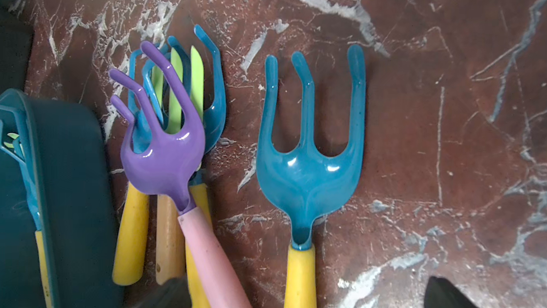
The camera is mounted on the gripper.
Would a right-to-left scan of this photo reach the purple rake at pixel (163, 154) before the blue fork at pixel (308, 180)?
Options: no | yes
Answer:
no
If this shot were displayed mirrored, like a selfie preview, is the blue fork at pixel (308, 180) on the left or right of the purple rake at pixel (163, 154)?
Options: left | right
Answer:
left
